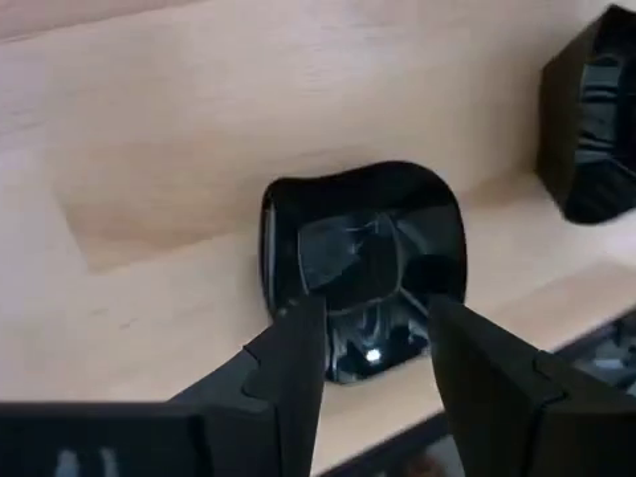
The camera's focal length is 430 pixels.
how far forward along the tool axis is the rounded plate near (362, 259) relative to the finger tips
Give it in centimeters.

4.4

